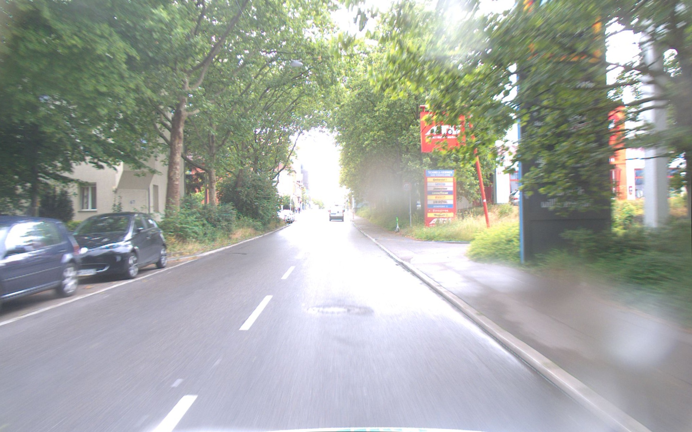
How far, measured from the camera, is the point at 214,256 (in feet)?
66.1

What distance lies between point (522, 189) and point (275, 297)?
657 centimetres

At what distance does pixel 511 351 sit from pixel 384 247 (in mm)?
18596

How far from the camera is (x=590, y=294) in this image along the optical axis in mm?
9823

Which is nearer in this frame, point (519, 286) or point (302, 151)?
point (519, 286)

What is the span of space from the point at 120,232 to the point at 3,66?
264 inches

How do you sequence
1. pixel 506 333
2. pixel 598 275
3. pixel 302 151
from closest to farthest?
1. pixel 506 333
2. pixel 598 275
3. pixel 302 151

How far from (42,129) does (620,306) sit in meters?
15.5

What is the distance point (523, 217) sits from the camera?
1498 cm

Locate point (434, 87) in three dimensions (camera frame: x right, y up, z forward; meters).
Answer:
(1.67, 2.40, 11.72)

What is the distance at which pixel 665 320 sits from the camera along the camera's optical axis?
748cm

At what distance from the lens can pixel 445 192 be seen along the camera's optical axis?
36276mm

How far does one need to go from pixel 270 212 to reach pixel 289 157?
22.8 meters

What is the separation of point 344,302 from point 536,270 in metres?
5.38

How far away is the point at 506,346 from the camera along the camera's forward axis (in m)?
7.01

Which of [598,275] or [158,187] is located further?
[158,187]

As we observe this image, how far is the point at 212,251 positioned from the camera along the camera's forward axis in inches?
838

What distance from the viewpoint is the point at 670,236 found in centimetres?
1326

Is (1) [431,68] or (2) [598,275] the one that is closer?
(2) [598,275]

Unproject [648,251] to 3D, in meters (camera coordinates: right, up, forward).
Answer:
(4.94, -0.61, 9.68)

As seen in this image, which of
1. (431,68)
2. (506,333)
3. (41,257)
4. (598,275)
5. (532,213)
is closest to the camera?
(506,333)

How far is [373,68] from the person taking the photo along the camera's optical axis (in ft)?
38.8

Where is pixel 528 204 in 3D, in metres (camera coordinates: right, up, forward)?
(4.49, 0.19, 14.81)
